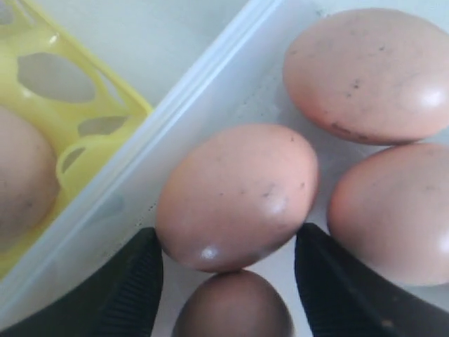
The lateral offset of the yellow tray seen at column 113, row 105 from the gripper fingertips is 44 millimeters left.
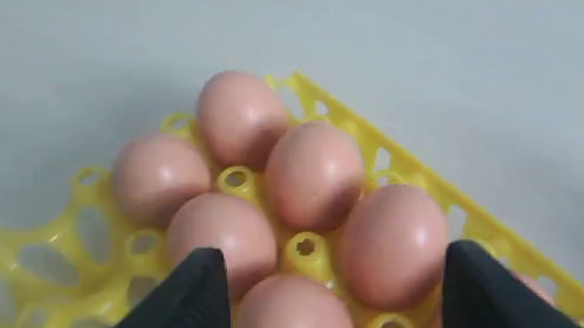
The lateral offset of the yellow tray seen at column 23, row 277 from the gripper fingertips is 127 millimeters left.
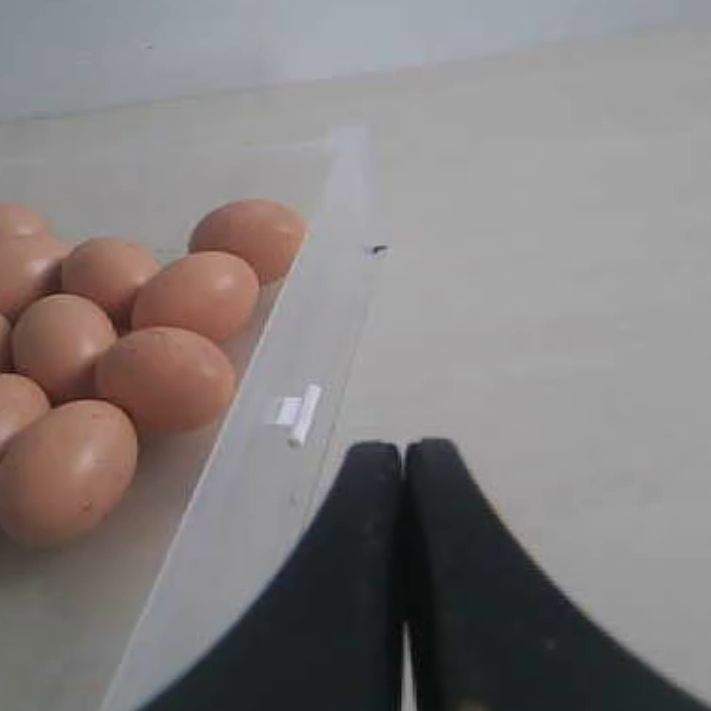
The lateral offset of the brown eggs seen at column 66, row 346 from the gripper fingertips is 130 millimeters left.
